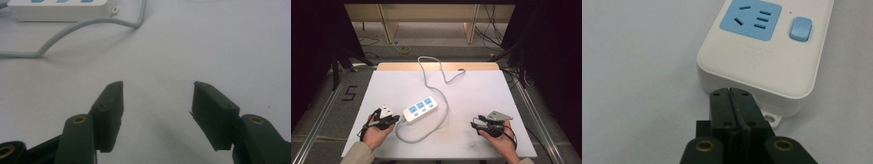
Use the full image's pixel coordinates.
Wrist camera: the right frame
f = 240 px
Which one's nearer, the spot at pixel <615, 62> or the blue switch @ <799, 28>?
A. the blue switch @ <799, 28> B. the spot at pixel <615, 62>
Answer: A.
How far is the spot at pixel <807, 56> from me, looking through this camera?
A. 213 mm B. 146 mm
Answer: B.
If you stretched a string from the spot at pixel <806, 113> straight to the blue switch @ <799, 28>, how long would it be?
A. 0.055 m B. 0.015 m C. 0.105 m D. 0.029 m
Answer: A.
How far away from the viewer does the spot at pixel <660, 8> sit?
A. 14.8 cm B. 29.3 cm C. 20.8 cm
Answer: C.
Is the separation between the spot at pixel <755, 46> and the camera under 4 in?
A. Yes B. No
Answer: B.
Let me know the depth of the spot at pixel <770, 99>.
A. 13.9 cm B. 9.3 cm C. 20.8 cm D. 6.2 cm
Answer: A.
